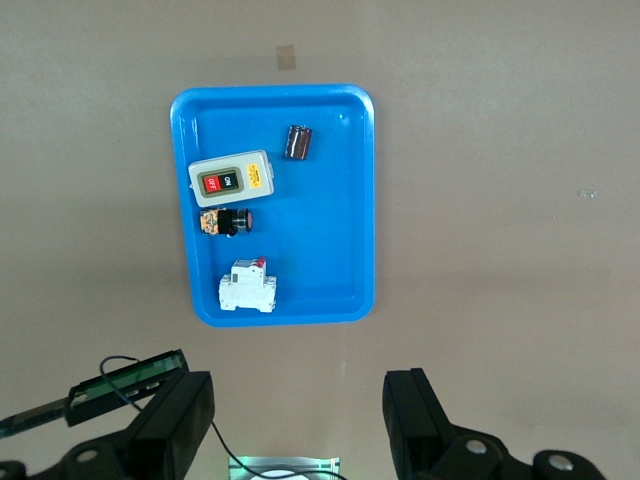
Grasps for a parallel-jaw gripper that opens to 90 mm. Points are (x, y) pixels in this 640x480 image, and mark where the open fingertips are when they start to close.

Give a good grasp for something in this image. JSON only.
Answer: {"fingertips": [[280, 138], [316, 146]]}

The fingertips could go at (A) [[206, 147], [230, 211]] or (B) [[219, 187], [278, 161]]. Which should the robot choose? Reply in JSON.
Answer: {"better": "A", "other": "finger_hits_object"}

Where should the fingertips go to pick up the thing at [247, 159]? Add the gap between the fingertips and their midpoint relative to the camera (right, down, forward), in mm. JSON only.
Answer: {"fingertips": [[228, 147], [241, 205]], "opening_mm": 79, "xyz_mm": [-119, -91, 521]}

